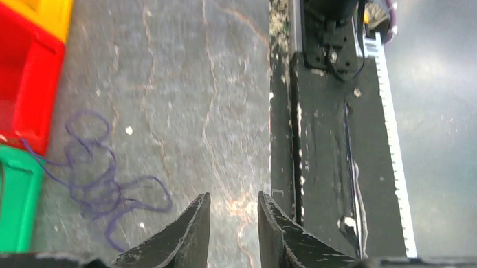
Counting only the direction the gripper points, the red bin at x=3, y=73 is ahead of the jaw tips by 18cm.
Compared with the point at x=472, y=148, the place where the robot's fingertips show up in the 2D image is lower.
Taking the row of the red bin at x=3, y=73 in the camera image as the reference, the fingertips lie below it.
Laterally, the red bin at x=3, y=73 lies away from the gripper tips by 23cm to the left.
